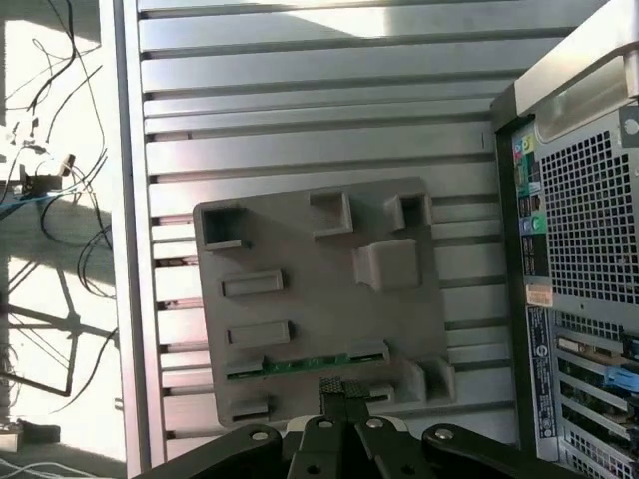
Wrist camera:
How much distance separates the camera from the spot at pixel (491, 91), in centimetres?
The camera is 38.0 cm from the spot at pixel (491, 91).
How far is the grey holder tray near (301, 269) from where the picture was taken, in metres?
Maybe 0.361 m.
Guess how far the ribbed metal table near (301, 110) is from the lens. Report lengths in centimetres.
37.4 cm from the camera.
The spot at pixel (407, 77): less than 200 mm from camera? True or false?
False
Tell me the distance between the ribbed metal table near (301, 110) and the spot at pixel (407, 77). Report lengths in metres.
It comes to 0.108 m.
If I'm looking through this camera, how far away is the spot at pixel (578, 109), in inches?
It's roughly 10.8 in from the lens.
